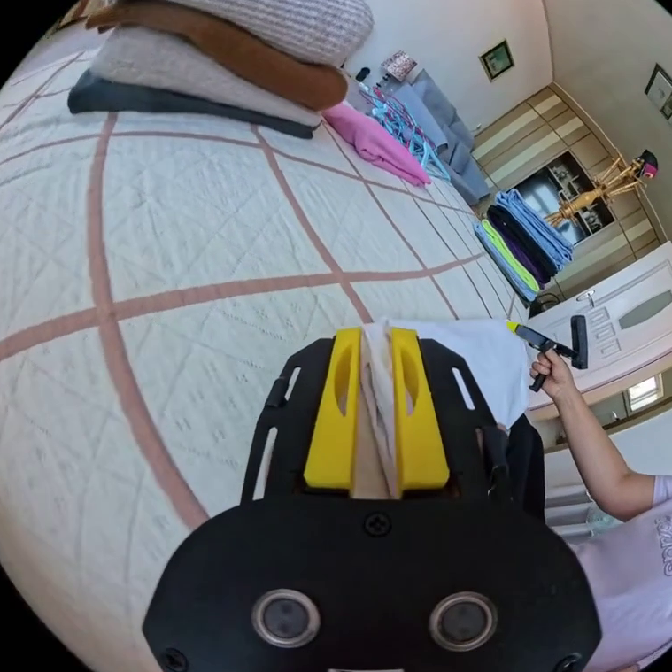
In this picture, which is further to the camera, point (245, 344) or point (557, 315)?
point (557, 315)

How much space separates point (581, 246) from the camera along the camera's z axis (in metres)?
2.21

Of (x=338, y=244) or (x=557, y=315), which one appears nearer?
(x=338, y=244)

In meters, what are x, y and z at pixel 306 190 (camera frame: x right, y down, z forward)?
(-0.037, -0.165, 0.256)

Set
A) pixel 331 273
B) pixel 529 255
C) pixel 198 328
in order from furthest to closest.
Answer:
1. pixel 529 255
2. pixel 331 273
3. pixel 198 328

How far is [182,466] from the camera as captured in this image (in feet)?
0.33

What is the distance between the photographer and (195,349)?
130mm

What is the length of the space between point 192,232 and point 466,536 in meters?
0.21

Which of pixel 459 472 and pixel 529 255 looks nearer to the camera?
pixel 459 472

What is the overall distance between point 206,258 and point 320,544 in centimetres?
17.3

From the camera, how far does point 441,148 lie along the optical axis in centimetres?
154.0

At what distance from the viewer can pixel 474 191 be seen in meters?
2.73

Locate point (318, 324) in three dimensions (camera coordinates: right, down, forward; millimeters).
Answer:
(-13, -9, 187)

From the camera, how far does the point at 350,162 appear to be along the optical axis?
374 mm

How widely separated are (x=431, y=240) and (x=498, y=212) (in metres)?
0.57

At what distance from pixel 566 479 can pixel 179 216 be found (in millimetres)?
1767

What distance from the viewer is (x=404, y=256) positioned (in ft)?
1.05

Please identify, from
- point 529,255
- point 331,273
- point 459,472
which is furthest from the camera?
point 529,255

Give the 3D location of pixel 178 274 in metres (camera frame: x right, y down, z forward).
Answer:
(-0.102, -0.039, 0.141)

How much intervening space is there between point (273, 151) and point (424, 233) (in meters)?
0.30

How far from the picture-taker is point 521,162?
2396 millimetres

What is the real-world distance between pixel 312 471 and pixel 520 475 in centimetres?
50.2

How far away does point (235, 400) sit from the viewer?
0.13 metres
